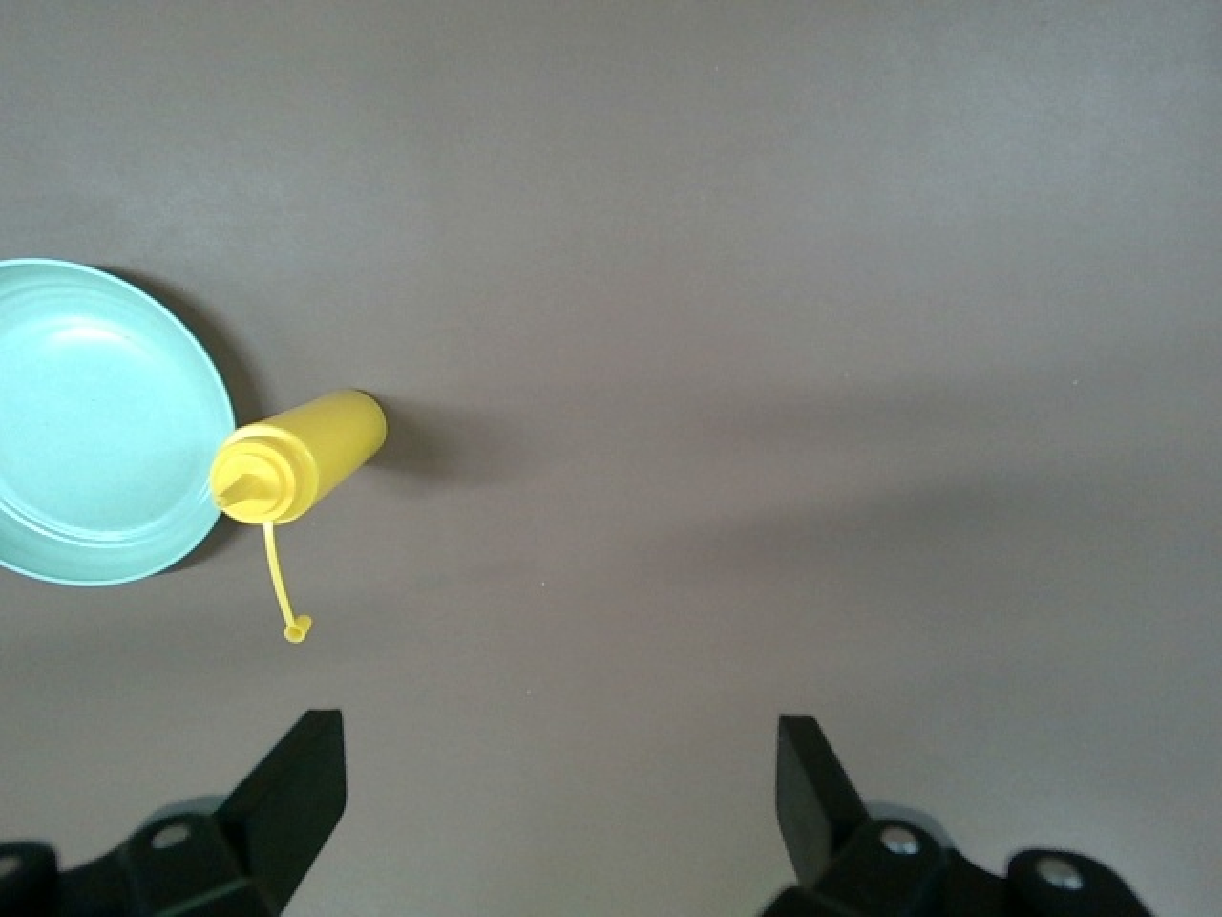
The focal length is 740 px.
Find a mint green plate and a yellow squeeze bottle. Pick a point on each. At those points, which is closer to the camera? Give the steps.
Mint green plate: pixel (117, 415), depth ≈ 45.6 cm
Yellow squeeze bottle: pixel (281, 463), depth ≈ 32.2 cm
Comparison: 32.2 < 45.6
Closer: yellow squeeze bottle
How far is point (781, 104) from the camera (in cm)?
43.7
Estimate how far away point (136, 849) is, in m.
0.102
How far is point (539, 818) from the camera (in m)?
0.548
